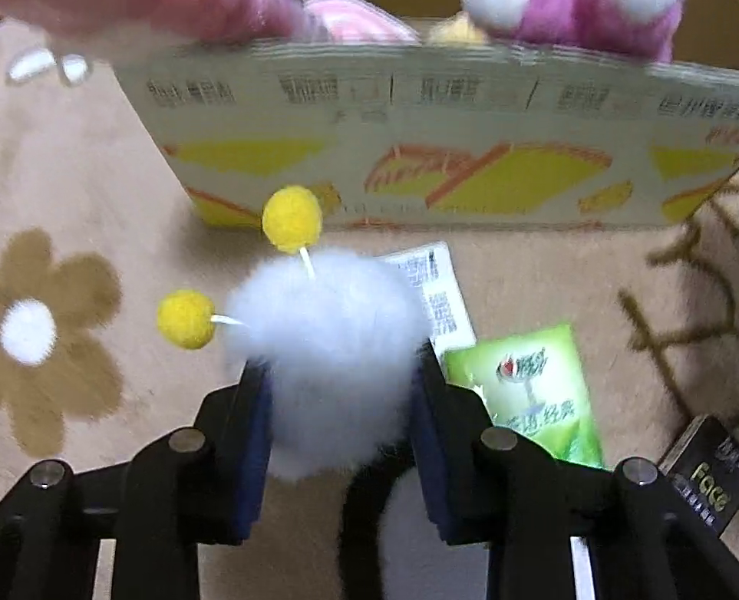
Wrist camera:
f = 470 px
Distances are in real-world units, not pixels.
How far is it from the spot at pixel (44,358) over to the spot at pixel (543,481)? approx. 20.7 centimetres
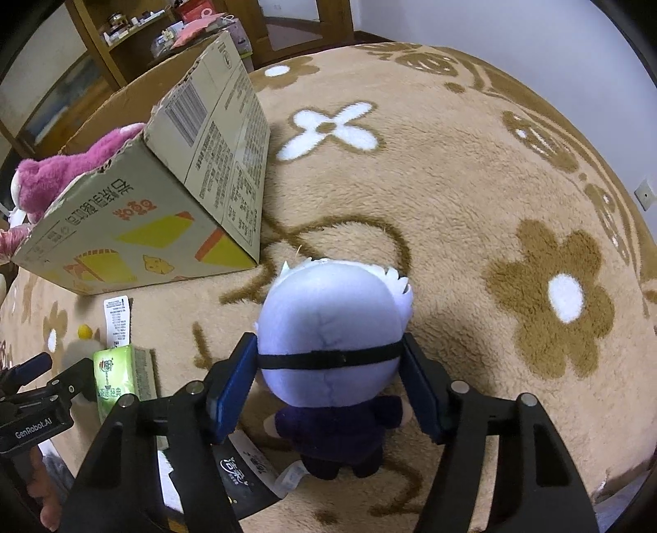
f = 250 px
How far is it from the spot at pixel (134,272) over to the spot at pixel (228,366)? approx. 11.7 centimetres
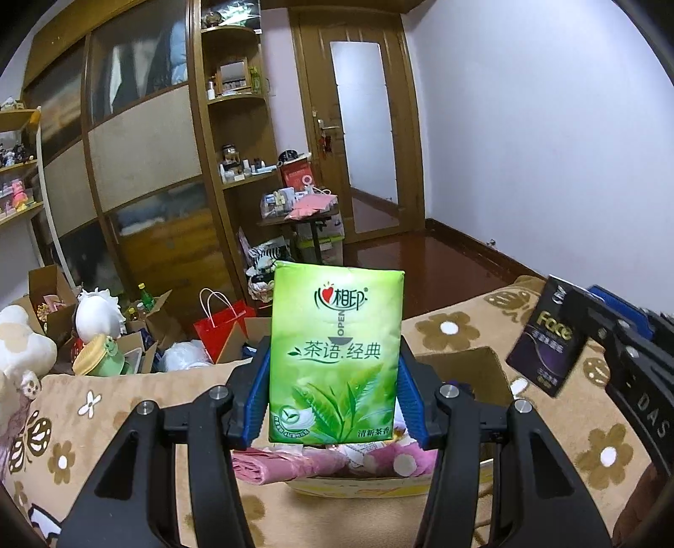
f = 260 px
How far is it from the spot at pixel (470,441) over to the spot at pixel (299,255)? approx. 156.6 centimetres
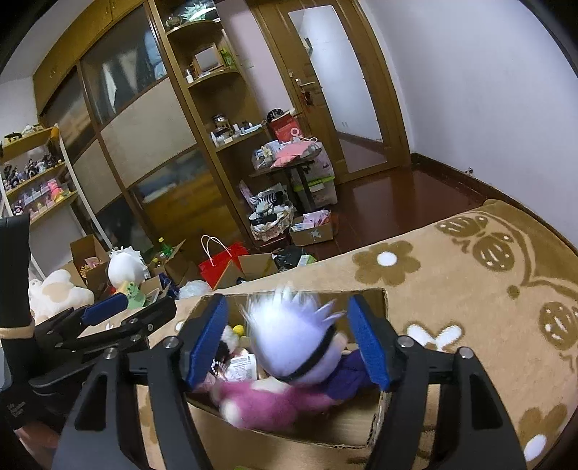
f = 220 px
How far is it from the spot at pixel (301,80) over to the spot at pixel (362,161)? approx. 87.6 centimetres
